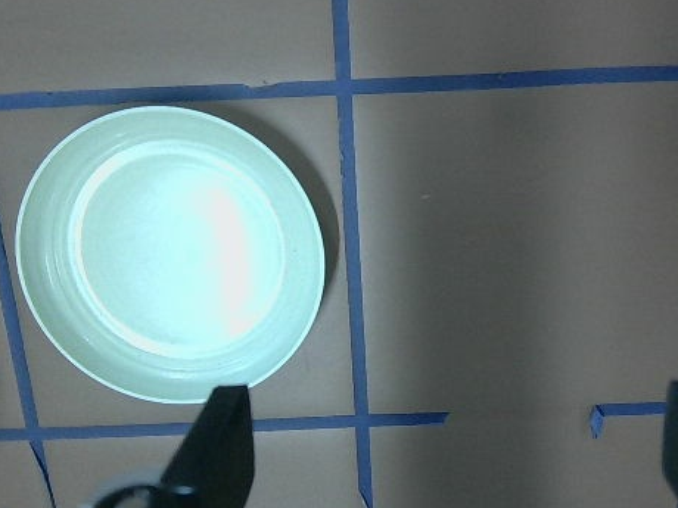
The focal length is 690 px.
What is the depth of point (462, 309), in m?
0.483
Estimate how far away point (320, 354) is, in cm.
49.0
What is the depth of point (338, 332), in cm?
48.6
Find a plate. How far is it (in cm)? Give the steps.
Location: (170, 261)
Endpoints: (16, 254), (323, 254)
Size in the image = 323 − 16 = 307 px
Real size ≈ 19.9 cm
Distance = focal length × real size ÷ size in the image = 690 × 19.9 ÷ 307 = 44.7 cm
